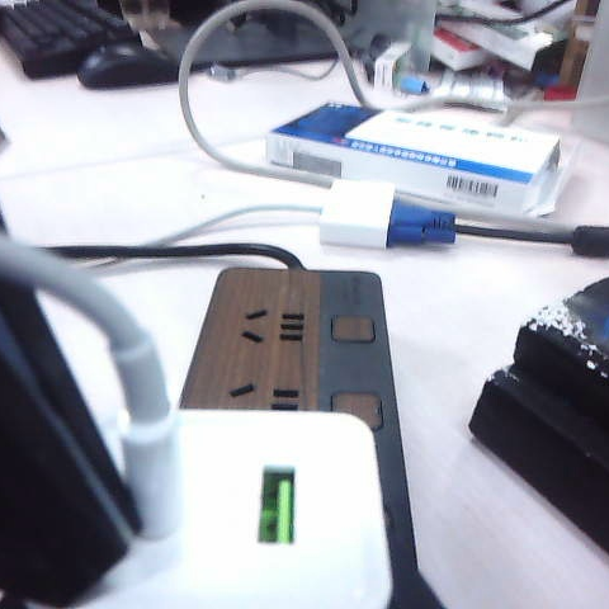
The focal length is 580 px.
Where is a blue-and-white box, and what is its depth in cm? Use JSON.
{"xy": [435, 155], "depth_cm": 38.9}
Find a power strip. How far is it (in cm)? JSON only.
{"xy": [292, 339], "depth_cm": 21.1}
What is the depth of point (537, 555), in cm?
17.7
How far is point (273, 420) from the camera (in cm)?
9.3
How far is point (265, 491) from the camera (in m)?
0.08
